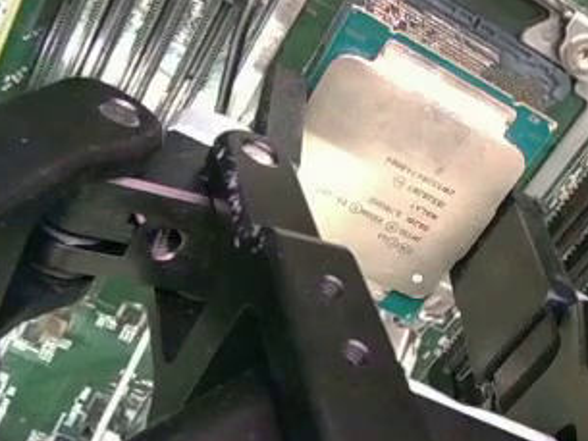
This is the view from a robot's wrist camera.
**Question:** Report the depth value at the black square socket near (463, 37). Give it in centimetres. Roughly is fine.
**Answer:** 16

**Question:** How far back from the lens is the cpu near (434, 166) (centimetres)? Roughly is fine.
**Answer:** 14

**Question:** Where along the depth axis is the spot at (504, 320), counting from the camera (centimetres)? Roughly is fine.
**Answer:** 13

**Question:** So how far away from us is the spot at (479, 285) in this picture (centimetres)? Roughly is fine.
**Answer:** 14

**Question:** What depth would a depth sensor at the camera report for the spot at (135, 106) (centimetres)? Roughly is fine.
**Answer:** 11

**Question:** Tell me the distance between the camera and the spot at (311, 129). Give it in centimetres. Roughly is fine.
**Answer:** 14

